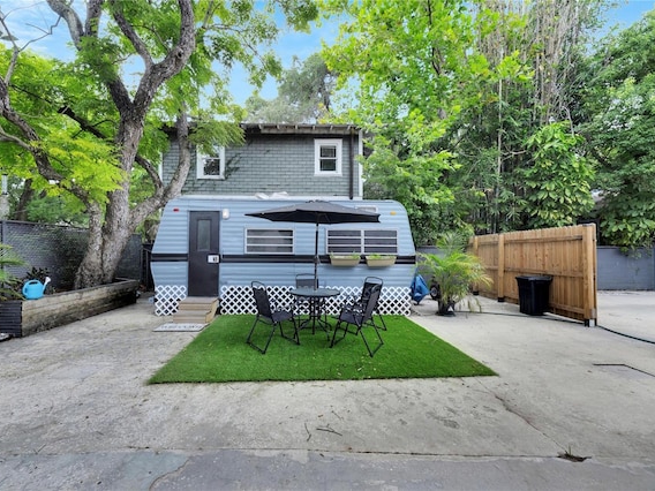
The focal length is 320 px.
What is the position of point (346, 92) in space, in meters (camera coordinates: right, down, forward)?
(0.92, -7.66, 16.29)

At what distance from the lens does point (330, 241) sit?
281 inches

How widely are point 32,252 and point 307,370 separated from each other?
7029mm

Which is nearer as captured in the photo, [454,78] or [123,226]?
[123,226]

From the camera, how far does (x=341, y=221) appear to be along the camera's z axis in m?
5.60

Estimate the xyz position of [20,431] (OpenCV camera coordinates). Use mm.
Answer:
(-2438, 1476, 2466)

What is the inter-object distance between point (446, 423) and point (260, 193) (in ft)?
28.2

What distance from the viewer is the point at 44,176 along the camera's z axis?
6576 millimetres

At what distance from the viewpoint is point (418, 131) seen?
36.4 feet

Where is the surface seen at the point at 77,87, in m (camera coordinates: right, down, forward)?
(-5.98, -3.79, 7.49)

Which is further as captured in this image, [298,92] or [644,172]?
[298,92]

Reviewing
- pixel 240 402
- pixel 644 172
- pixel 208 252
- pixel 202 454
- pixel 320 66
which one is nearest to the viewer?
pixel 202 454

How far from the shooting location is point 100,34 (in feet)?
27.3

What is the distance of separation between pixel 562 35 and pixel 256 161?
1232 centimetres

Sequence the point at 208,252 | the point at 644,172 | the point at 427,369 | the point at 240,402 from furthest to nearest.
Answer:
the point at 644,172, the point at 208,252, the point at 427,369, the point at 240,402

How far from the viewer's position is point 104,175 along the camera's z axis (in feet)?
20.9

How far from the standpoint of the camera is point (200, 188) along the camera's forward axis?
10.1 m

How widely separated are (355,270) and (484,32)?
11064 mm

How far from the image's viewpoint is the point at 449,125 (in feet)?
38.3

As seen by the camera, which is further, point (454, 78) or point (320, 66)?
point (320, 66)

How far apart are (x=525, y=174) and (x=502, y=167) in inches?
53.1

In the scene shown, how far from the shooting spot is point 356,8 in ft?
44.1

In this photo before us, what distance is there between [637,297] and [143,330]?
1327 cm
